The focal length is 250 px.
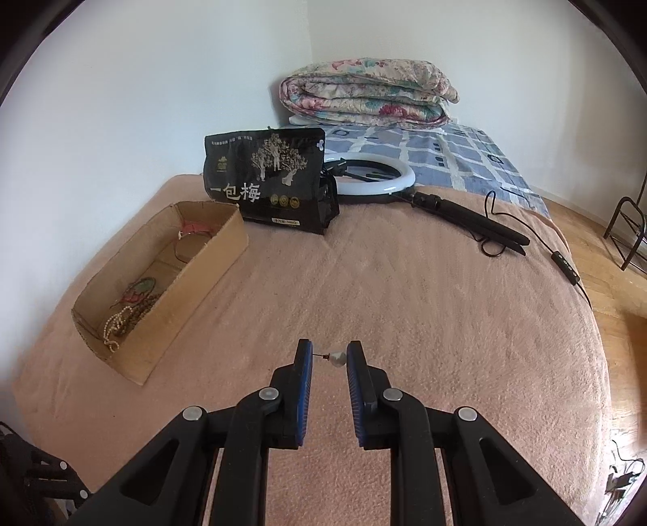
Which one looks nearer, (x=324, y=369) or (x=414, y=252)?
(x=324, y=369)

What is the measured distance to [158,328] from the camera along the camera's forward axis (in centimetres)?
21.5

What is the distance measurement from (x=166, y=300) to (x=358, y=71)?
100.1cm

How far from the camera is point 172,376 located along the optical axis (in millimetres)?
214

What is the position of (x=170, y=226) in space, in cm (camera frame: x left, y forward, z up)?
(26.8, 36.3, 9.5)

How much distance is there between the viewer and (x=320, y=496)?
14.0 cm

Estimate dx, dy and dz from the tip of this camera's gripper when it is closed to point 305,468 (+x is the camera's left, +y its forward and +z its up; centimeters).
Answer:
(1.7, 2.7, -11.2)

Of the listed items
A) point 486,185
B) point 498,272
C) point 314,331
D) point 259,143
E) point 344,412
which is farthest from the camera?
point 486,185

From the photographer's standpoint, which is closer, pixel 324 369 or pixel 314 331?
pixel 324 369

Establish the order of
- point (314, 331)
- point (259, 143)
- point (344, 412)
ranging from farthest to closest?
point (259, 143) → point (314, 331) → point (344, 412)

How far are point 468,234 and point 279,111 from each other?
1.05 meters

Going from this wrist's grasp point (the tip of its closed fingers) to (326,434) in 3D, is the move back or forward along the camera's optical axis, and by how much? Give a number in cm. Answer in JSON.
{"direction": "forward", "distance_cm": 4.7}

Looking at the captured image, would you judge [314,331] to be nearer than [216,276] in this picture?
Yes

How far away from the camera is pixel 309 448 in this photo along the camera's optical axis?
168 mm

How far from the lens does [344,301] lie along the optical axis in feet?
0.89

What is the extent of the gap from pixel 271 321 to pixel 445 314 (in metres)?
0.19

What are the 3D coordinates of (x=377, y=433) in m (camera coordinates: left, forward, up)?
(-0.016, 0.067, -0.048)

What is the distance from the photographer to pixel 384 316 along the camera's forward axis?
0.25 m

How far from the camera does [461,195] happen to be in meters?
0.41

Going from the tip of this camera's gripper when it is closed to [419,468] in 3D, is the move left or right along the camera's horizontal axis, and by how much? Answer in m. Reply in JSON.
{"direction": "right", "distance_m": 0.023}

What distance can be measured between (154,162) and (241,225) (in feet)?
1.53

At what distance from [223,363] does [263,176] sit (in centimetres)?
26.6

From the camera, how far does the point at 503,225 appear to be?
1.022 feet

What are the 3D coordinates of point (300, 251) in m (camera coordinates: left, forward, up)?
(0.034, 0.333, 0.040)

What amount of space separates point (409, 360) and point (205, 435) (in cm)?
19.5

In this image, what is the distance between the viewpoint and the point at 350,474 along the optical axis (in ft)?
0.49

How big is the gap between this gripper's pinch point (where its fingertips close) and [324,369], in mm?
98
